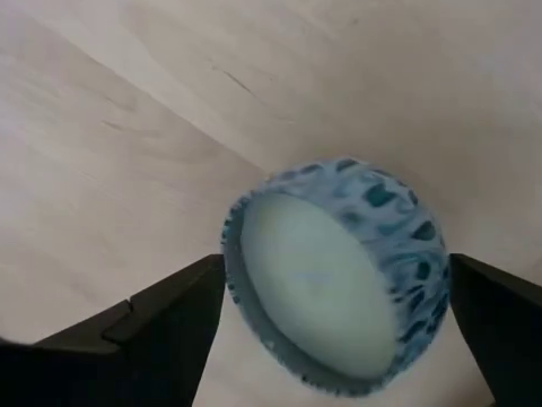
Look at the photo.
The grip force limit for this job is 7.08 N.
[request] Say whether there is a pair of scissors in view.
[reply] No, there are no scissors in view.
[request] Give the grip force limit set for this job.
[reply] 7.08 N
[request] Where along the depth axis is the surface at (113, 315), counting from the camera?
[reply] It's about 7.0 cm away.
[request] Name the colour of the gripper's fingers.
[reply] Black
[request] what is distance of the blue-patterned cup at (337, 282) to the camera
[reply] 10.1 cm from the camera.
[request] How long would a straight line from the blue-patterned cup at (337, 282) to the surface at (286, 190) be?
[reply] They're about 3.0 cm apart.
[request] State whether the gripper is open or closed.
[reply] The gripper is open, with its fingers spread wide apart.
